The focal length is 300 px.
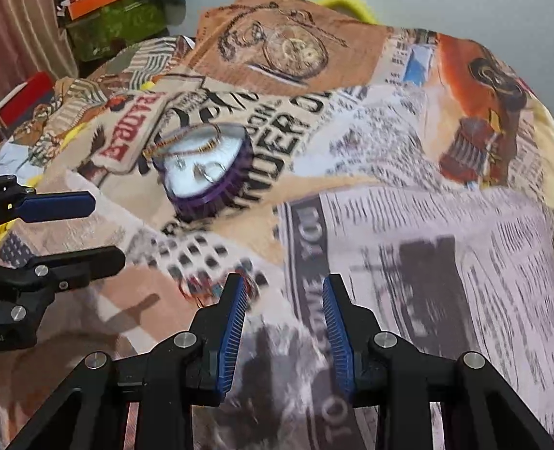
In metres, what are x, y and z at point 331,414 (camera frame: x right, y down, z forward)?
(0.029, 0.104, 0.138)

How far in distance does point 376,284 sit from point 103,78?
1136 mm

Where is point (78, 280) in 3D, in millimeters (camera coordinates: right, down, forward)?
(-95, 28, 119)

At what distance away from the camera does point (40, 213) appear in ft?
0.48

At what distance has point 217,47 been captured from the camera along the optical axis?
0.50 meters

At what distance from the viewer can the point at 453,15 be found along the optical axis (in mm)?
866

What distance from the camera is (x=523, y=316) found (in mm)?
179

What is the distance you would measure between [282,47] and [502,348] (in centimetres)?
57.3

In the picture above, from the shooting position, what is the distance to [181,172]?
268 mm

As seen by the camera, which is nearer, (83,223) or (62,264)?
(62,264)

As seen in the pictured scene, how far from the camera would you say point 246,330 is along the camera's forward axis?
171 mm

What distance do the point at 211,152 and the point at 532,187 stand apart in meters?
0.45

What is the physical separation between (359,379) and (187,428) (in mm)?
45

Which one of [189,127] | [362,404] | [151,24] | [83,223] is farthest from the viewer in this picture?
[151,24]

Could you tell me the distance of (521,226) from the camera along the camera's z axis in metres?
0.23

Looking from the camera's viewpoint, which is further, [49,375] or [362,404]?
[49,375]

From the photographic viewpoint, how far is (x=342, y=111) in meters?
0.35

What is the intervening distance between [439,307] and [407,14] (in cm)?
131.7

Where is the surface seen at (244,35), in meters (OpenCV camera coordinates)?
(-0.064, -0.367, 0.494)

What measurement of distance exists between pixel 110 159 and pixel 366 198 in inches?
11.10

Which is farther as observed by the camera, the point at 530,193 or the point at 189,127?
the point at 530,193

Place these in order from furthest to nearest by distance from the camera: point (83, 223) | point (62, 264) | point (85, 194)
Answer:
point (83, 223)
point (85, 194)
point (62, 264)

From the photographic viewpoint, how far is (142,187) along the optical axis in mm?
295
